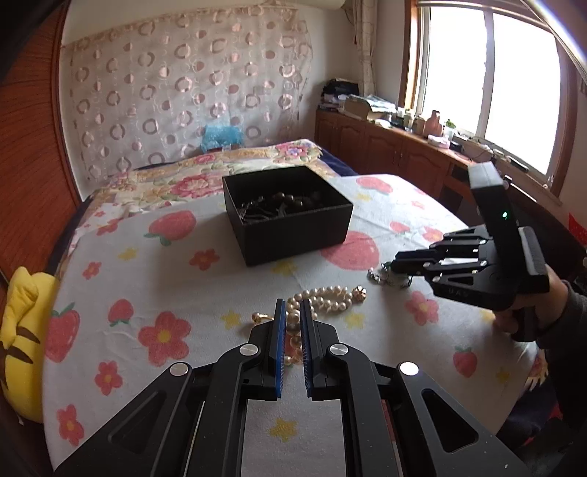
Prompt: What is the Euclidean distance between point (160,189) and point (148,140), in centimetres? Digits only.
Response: 102.5

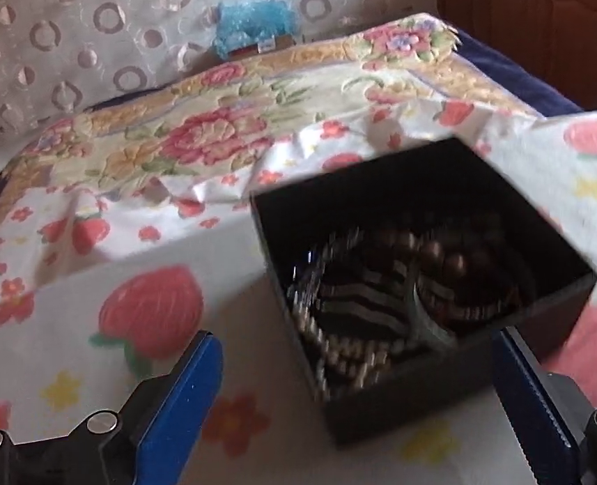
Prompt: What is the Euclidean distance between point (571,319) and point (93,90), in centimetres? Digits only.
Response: 210.8

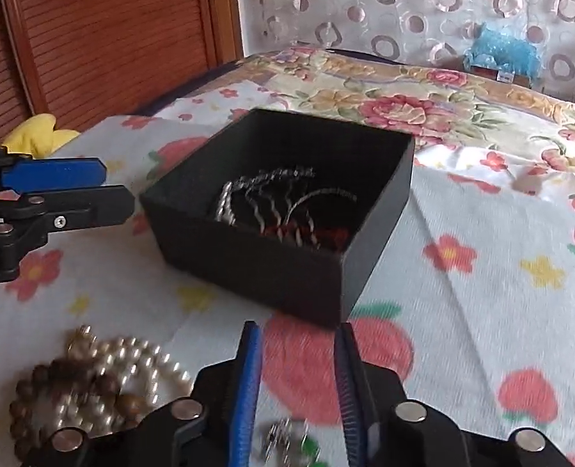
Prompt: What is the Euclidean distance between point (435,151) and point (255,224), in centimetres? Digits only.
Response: 68.5

